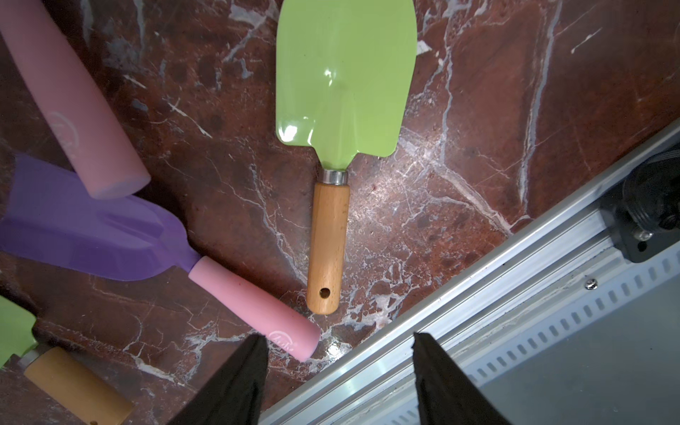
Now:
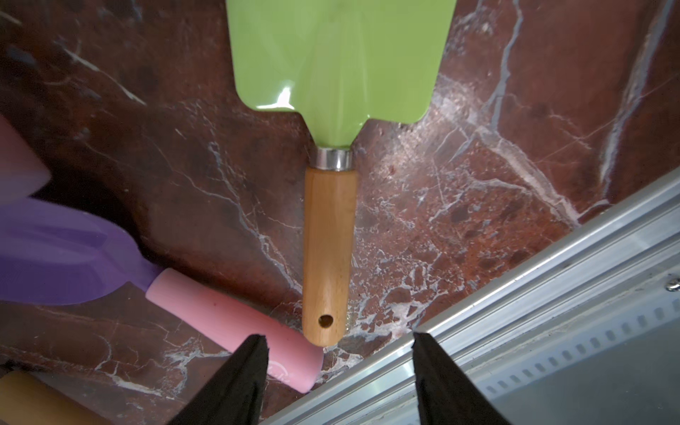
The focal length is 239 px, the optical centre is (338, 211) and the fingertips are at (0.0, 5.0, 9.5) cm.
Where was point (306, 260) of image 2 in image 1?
[312, 249]
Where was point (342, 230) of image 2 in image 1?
[340, 226]
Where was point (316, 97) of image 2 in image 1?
[324, 137]
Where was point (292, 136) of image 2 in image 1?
[306, 162]
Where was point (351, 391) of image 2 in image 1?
[341, 382]
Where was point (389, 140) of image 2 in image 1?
[372, 167]
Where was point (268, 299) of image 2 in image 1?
[278, 287]
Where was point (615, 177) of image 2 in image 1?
[530, 198]
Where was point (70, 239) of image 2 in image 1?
[139, 228]
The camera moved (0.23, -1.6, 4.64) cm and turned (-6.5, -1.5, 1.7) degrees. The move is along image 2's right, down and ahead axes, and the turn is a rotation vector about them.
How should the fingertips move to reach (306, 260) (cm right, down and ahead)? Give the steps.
Match in image 1: (312, 249)
Lens distortion: small
With the camera's turn undone = (312, 249) rotated by (6.5, 1.5, -1.7) degrees = (319, 222)
Shift in y = 222 - 260 = -38 px
Pixels from centre = 222 - 211 = 11 px
Depth = (focal length * move down - pixels from centre * move ahead) / shift = (239 * (-1.6) - 11 * 4.64) / (-38) = (-382.4 - 51.04) / (-38) = -433.44 / (-38) = 11.4 cm
Right of the camera = (x - centre x) * depth / focal length = (306 - 338) * 11.4 / 239 = -1.5 cm
Down from the camera = (y - centre y) * depth / focal length = (260 - 211) * 11.4 / 239 = 2.3 cm
Offset = (right, down, depth) - fingertips = (-1.5, 2.3, 11.4) - (0.0, 5.0, 9.5) = (-1.5, -2.7, 1.9) cm
Is that point where the fingertips would close? no
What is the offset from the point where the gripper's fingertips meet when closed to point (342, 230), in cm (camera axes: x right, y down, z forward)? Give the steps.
Match in image 1: (340, 226)
Lens distortion: small
With the camera's turn undone = (340, 226) rotated by (6.5, 1.5, -1.7) degrees = (346, 199)
Shift in y = 199 - 230 = -31 px
Pixels from centre = 199 - 211 = -12 px
Depth = (focal length * move down - pixels from centre * move ahead) / shift = (239 * (-1.6) - (-12) * 4.64) / (-31) = (-382.4 - (-55.68)) / (-31) = -326.72 / (-31) = 10.5 cm
Right of the camera = (x - centre x) * depth / focal length = (342 - 338) * 10.5 / 239 = 0.2 cm
Down from the camera = (y - centre y) * depth / focal length = (230 - 211) * 10.5 / 239 = 0.8 cm
Offset = (right, down, depth) - fingertips = (0.2, 0.8, 10.5) - (0.0, 5.0, 9.5) = (0.2, -4.2, 1.0) cm
Is that point where the fingertips would close? no
